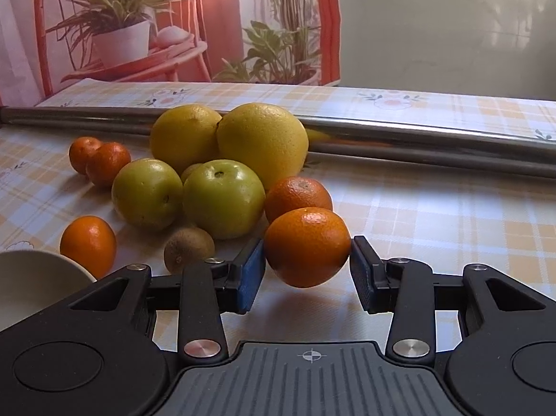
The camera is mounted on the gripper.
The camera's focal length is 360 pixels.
Q: A curtain drawn sideways across the camera's view hides the brown kiwi sooner than the orange mandarin at <307, 245>. Was it drawn from the right or left?
A: left
Q: Someone told to hand over the left one of the brown kiwi and the orange mandarin at <307, 245>, as seen in this photo, gives the brown kiwi. Was that wrong?
A: no
